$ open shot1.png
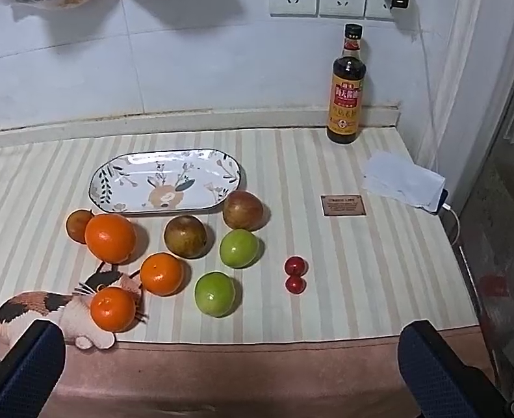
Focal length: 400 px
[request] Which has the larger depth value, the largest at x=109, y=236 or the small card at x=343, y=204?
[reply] The small card, I'd say.
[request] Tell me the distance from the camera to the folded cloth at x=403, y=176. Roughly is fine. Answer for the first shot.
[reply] The folded cloth at x=403, y=176 sits about 701 millimeters away.
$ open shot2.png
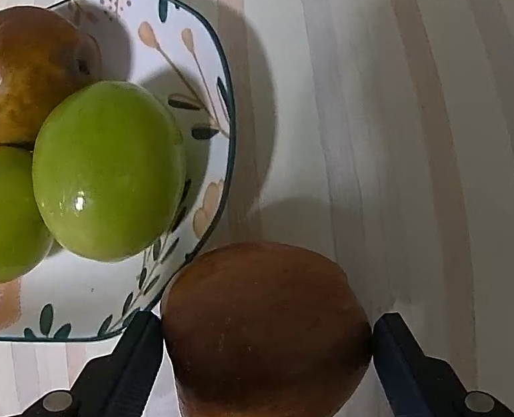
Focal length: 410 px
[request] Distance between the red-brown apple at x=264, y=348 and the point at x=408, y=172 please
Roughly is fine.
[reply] Around 95 millimeters.
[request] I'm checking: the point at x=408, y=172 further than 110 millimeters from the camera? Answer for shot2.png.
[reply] Yes.
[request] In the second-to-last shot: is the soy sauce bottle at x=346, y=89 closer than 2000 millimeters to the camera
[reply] Yes.
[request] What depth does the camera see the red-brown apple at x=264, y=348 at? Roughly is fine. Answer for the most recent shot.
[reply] The camera is 93 millimeters from the red-brown apple at x=264, y=348.
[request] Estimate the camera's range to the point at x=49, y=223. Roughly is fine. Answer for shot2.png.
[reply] Estimated at 122 millimeters.
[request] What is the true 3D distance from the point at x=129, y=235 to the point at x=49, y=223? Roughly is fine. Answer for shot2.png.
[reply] Roughly 29 millimeters.
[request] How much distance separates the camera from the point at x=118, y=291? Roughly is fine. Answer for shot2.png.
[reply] 148 millimeters, roughly.
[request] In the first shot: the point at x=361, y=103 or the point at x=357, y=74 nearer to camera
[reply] That's the point at x=357, y=74.
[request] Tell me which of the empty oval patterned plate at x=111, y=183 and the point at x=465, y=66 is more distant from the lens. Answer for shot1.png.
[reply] That would be the empty oval patterned plate at x=111, y=183.
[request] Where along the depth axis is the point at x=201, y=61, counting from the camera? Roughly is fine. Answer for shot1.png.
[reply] 722 millimeters.
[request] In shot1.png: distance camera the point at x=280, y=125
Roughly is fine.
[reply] Its depth is about 830 millimeters.
